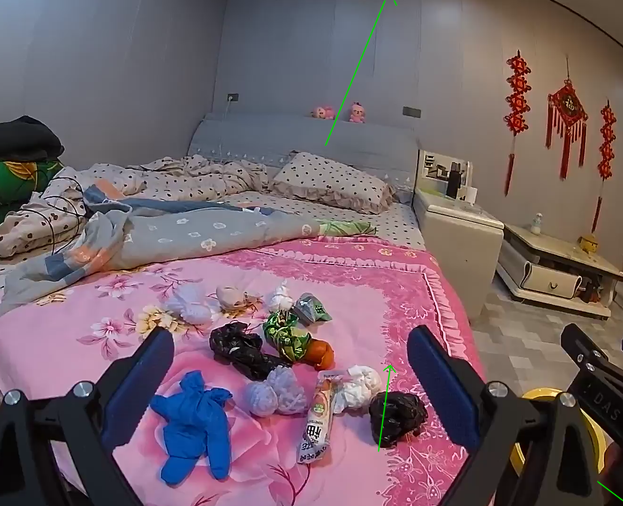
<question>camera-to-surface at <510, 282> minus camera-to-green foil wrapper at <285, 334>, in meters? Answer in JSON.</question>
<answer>{"result_m": 1.50}</answer>
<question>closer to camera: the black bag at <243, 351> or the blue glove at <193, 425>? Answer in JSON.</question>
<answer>{"result": "blue glove"}</answer>
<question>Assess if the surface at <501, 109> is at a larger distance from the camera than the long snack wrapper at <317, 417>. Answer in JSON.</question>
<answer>{"result": true}</answer>
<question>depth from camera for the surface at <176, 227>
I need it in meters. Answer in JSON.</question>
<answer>{"result_m": 0.87}</answer>
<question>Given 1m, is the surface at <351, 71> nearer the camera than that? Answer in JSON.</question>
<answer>{"result": false}</answer>
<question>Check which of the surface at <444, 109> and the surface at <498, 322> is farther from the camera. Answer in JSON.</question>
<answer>{"result": "surface at <444, 109>"}</answer>
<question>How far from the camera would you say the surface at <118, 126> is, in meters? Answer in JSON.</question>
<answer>{"result_m": 1.61}</answer>
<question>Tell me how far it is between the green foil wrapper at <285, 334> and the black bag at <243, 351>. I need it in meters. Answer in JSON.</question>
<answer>{"result_m": 0.07}</answer>
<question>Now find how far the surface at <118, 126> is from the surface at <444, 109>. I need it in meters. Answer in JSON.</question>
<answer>{"result_m": 2.63}</answer>
